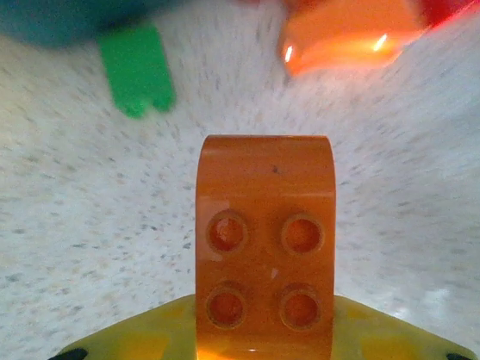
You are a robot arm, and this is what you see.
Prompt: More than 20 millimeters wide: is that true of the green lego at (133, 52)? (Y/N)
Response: Y

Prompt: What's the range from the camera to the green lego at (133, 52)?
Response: About 18 centimeters

